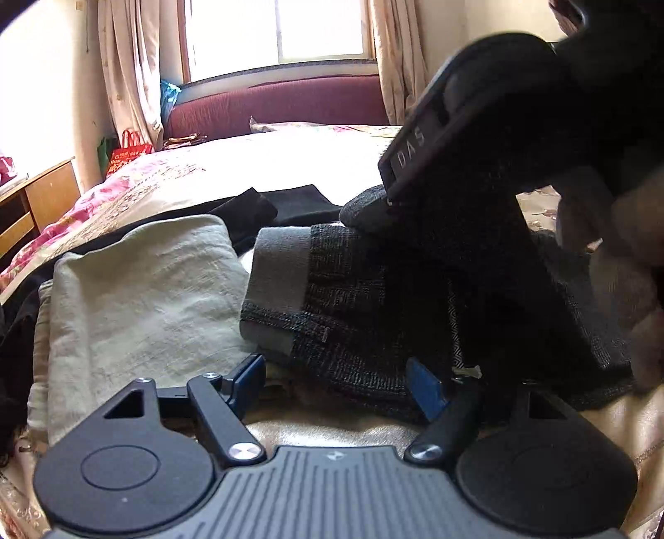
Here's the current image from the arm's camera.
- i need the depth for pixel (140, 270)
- Around 244 mm.
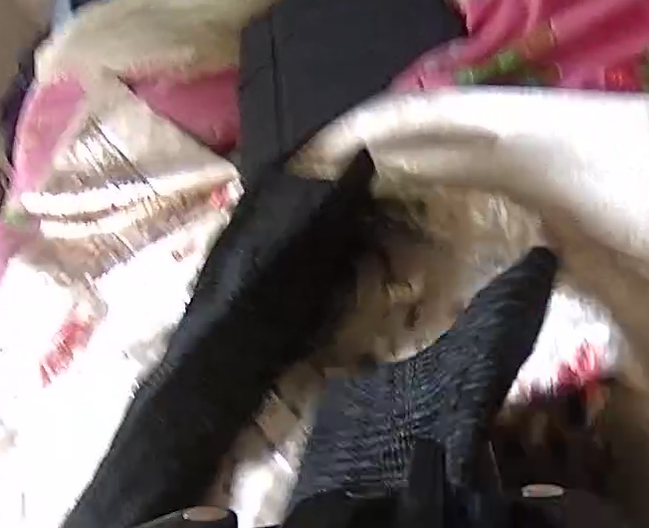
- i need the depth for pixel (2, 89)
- Around 2144 mm.
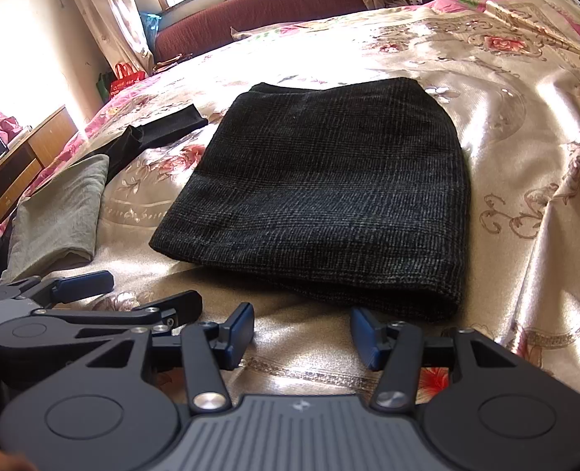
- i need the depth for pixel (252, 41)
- Around 1035 mm.
